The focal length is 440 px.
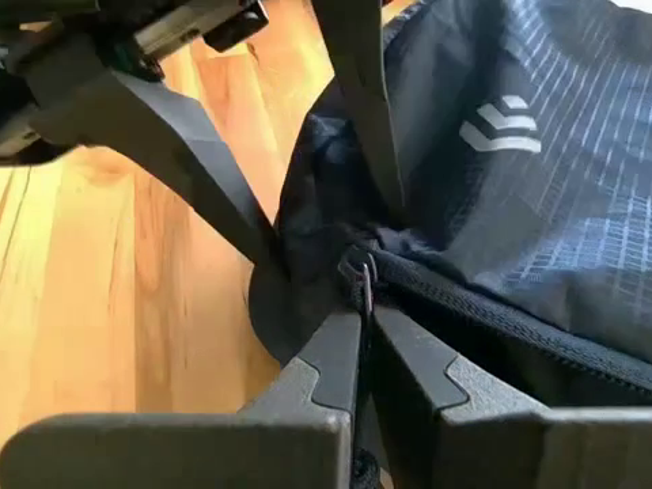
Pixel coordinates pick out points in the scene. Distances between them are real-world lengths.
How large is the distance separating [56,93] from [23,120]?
22 mm

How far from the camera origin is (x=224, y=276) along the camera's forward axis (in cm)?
22.2

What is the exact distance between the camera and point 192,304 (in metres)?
0.21

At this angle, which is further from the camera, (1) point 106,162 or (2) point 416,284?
(1) point 106,162

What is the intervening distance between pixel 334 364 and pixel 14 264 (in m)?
0.22

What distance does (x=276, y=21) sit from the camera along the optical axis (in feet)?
1.31

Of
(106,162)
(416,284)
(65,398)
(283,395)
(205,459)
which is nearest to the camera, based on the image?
(205,459)

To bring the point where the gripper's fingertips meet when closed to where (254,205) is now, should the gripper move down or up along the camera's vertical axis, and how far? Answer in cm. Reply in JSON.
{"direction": "up", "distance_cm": 3.1}

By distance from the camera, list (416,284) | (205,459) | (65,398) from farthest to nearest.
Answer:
(65,398), (416,284), (205,459)

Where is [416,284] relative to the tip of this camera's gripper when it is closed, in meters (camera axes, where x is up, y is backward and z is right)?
(0.009, -0.003, 0.013)

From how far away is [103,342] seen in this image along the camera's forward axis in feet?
0.65

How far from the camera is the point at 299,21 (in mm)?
400

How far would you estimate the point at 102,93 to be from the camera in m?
0.11

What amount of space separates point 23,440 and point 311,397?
3.5cm

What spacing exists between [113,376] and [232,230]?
0.348 feet

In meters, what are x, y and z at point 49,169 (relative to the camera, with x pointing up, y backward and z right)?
(0.047, -0.269, -0.171)

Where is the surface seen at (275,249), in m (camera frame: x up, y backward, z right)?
(-0.002, -0.139, -0.016)

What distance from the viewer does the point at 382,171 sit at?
12.8 centimetres

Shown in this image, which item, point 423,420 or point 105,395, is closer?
point 423,420

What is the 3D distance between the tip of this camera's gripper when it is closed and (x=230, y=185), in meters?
0.06

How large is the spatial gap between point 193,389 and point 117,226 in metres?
0.11

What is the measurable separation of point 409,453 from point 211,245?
18.2 cm

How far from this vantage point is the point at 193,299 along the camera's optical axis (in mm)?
213

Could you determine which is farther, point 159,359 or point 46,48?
point 159,359

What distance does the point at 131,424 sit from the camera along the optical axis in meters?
0.03

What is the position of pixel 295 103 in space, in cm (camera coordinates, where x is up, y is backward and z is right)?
(10.2, -32.0, -2.2)

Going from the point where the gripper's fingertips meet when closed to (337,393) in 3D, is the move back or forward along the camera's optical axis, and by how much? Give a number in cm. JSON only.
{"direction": "back", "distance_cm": 4.7}
